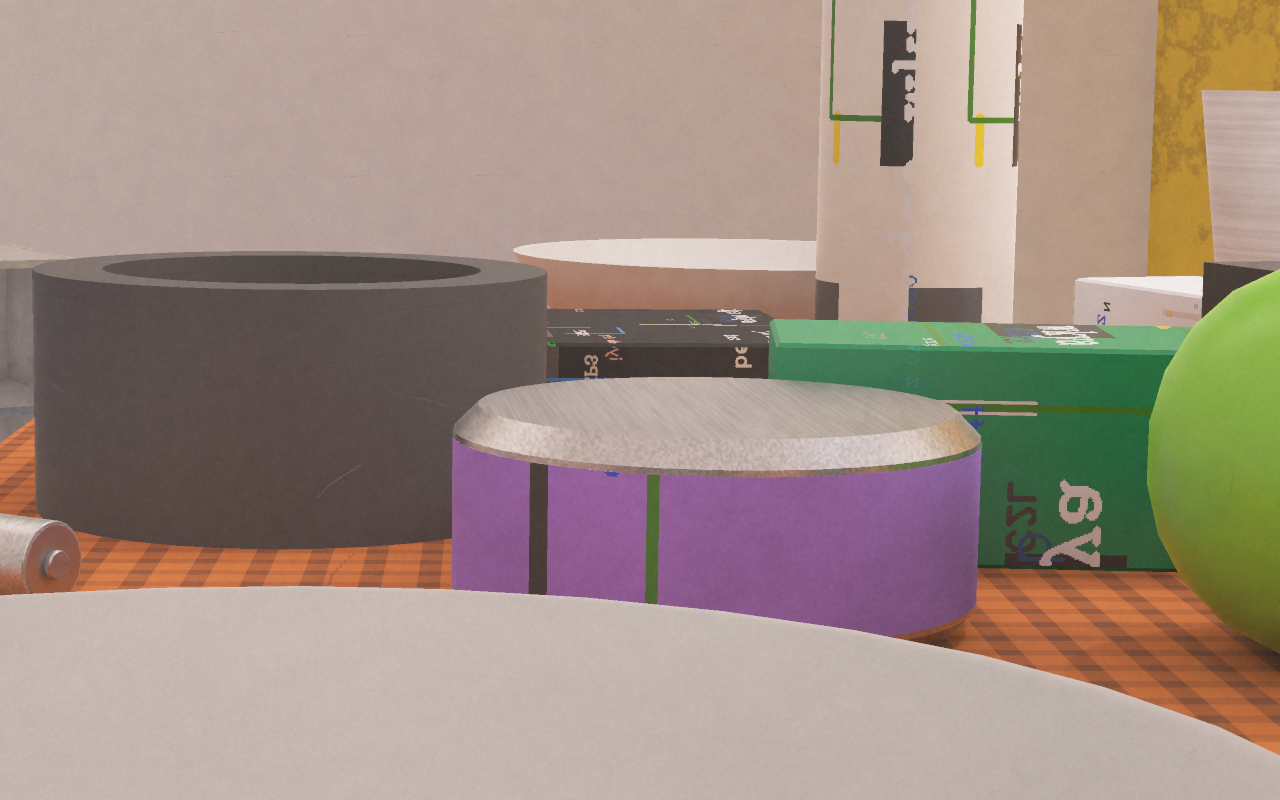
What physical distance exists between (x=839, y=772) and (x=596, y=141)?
314.8 cm

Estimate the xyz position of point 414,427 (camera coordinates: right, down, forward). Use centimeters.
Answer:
(-4.2, 0.5, 46.3)

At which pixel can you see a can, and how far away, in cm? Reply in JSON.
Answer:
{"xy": [724, 500], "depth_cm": 35.9}

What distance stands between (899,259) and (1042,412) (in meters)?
0.201

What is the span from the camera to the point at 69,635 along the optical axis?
0.946ft

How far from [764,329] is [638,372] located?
0.157 ft

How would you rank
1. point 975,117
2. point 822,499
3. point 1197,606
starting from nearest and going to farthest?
point 822,499 < point 1197,606 < point 975,117

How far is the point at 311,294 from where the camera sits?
0.452 metres

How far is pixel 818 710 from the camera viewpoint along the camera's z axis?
27.0 centimetres

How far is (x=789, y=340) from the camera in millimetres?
450

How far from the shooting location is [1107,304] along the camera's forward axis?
0.659 metres

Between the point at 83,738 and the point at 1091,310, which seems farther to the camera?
the point at 1091,310

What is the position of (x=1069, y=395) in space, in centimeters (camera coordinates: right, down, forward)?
(7.7, -0.1, 44.5)

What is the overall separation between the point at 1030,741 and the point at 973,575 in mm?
139

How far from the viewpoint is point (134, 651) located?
0.945 feet

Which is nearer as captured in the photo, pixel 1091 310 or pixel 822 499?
pixel 822 499

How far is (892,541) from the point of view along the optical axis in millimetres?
368

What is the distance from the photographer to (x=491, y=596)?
298mm
